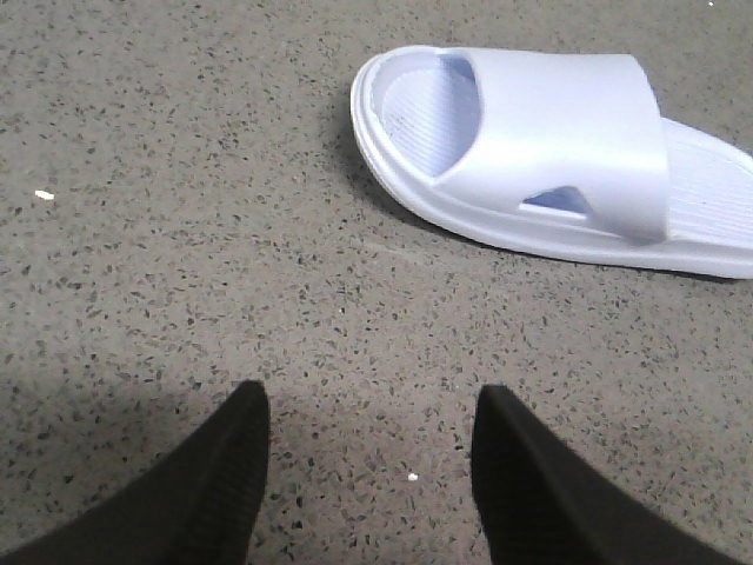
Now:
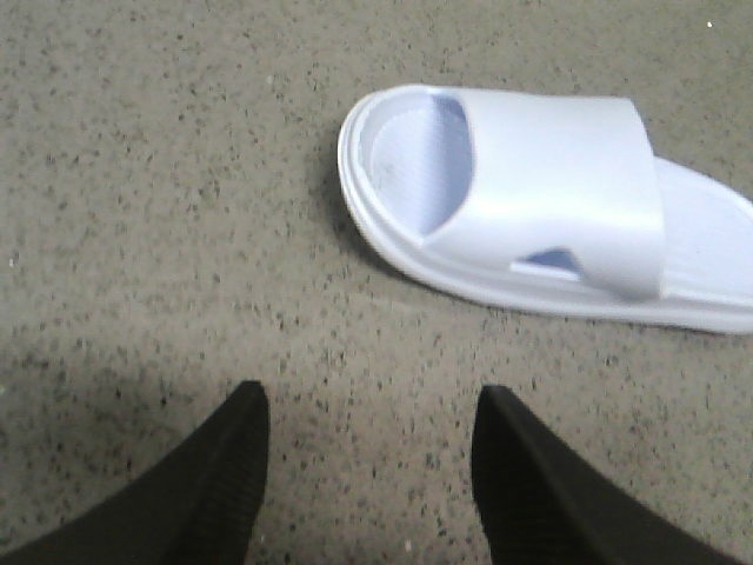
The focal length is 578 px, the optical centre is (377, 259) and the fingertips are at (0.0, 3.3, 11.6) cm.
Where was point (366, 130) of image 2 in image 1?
[377, 82]
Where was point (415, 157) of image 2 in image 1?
[425, 111]
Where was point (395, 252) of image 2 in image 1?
[408, 193]
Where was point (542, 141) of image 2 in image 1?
[548, 90]
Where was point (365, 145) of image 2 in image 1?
[376, 95]
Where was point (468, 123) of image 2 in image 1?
[476, 76]
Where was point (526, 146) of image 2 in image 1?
[532, 94]
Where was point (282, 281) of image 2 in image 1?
[300, 222]
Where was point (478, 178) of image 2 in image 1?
[486, 123]
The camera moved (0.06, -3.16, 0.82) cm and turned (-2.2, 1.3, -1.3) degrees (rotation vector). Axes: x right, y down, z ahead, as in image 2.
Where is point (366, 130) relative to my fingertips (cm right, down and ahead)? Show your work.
Same point in image 1: (377, 82)
Lens distortion: small
Without the rotation = (377, 82) rotated by (2.2, -1.3, 1.3) degrees = (368, 57)
Shift in y = 57 − 130 = -73 px
Pixels from centre = 57 − 259 = -202 px
Depth = (focal length × move down − pixels from centre × move ahead) ÷ shift = (578 × (-3.16) − (-202) × 0.82) ÷ (-73) = (-1826.48 − (-165.64)) ÷ (-73) = -1660.84 ÷ (-73) = 22.8 cm
Right of the camera = (x − centre x) × depth ÷ focal length = (366 − 377) × 22.8 ÷ 578 = -0.4 cm
Down from the camera = (y − centre y) × depth ÷ focal length = (130 − 259) × 22.8 ÷ 578 = -5.1 cm
From the fingertips = (right, down, depth) − fingertips = (-0.4, -5.1, 22.8) − (0.0, 3.3, 11.6) = (-0.4, -8.4, 11.2) cm
If I closed now, would that point be between the fingertips? no
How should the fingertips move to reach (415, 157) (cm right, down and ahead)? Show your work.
Same point in image 1: (425, 111)
Lens distortion: small
Without the rotation = (425, 111) rotated by (2.2, -1.3, 1.3) degrees = (416, 88)
Shift in y = 88 − 157 = -69 px
Pixels from centre = 88 − 259 = -171 px
Depth = (focal length × move down − pixels from centre × move ahead) ÷ shift = (578 × (-3.16) − (-171) × 0.82) ÷ (-69) = (-1826.48 − (-140.22)) ÷ (-69) = -1686.26 ÷ (-69) = 24.4 cm
Right of the camera = (x − centre x) × depth ÷ focal length = (415 − 377) × 24.4 ÷ 578 = 1.6 cm
Down from the camera = (y − centre y) × depth ÷ focal length = (157 − 259) × 24.4 ÷ 578 = -4.3 cm
From the fingertips = (right, down, depth) − fingertips = (1.6, -4.3, 24.4) − (0.0, 3.3, 11.6) = (1.6, -7.6, 12.8) cm
If I closed now, would that point be between the fingertips? no
